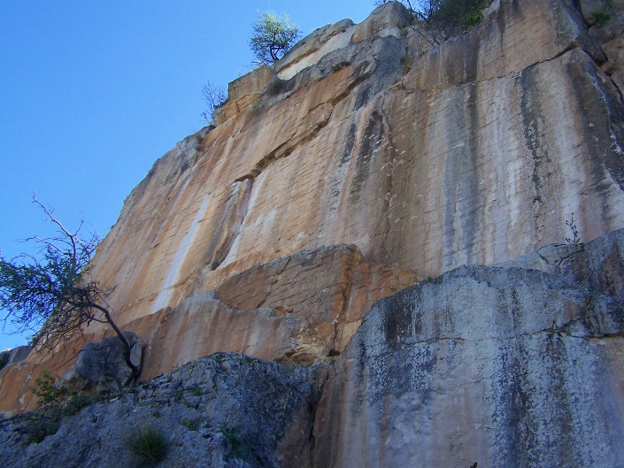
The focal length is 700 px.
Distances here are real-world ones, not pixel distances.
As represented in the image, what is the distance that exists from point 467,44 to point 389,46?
264 centimetres

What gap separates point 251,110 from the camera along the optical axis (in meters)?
14.8

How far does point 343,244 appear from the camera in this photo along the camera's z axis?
8244 mm

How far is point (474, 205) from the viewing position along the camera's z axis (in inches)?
310

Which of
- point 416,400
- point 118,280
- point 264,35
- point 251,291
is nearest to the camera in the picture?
point 416,400

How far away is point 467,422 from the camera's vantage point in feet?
16.7

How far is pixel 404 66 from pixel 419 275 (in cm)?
552

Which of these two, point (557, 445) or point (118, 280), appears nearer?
point (557, 445)

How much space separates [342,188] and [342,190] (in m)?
0.06

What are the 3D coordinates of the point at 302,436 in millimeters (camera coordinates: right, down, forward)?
(-83, 1736, 5969)

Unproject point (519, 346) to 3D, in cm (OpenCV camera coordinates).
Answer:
(154, 84, 515)

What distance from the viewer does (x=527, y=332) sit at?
17.0 ft

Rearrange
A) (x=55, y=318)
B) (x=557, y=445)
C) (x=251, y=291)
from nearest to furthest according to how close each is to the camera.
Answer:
(x=557, y=445), (x=251, y=291), (x=55, y=318)

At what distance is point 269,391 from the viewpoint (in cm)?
604

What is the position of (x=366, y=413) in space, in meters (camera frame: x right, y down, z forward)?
(0.45, 1.48, 5.74)

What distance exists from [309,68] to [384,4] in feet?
8.07

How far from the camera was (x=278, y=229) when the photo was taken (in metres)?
10.4

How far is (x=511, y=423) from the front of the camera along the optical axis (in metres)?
4.88

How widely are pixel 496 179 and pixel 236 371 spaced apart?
381 cm

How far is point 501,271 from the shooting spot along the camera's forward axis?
18.4 feet

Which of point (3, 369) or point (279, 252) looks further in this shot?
point (3, 369)

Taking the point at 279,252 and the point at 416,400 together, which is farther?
the point at 279,252

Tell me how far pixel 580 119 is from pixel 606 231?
1748 mm
